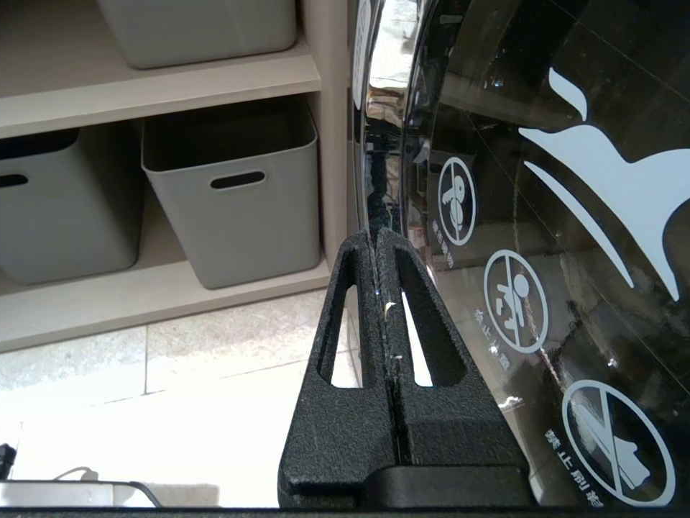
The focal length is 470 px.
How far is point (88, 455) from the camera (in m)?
0.732
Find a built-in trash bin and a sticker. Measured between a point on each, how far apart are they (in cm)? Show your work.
Built-in trash bin: at (246, 142), depth: about 87.9 cm
Sticker: at (514, 288), depth: about 23.5 cm
Gap across the image: about 34.8 cm
Depth gap = 87.9 - 23.5 = 64.4 cm
Straight-line distance = sqrt(gap across the image^2 + depth gap^2) = sqrt(34.8^2 + 64.4^2) = 73.2 cm
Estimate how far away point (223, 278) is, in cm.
86.0
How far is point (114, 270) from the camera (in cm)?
90.6
